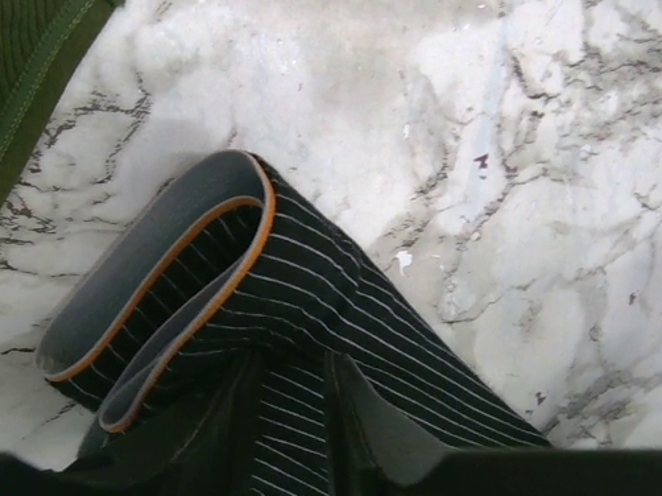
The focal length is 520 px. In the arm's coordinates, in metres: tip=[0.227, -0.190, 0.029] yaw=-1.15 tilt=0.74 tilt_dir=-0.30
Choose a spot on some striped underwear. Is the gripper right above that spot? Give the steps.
Striped underwear: pixel (185, 286)
Going straight down, the gripper lands at: (290, 364)
Gap right in the picture ≈ -0.028 m
Gap up in the picture ≈ 0.028 m
Picture right, in the arm's axes = (cos(yaw), sin(yaw)) = (cos(-1.15), sin(-1.15)) = (0.408, -0.913)
Picture up, in the arm's axes = (-sin(yaw), cos(yaw)) = (0.913, 0.408)
Move = gap right * picture right + gap up * picture up = -0.028 * (0.408, -0.913) + 0.028 * (0.913, 0.408) = (0.014, 0.037) m
Goal = tip + move = (0.227, -0.190) + (0.014, 0.037) = (0.241, -0.153) m
Distance to move = sqrt(0.014^2 + 0.037^2) = 0.040 m
Lined up (within 0.02 m)? 0.040 >= 0.02, so no
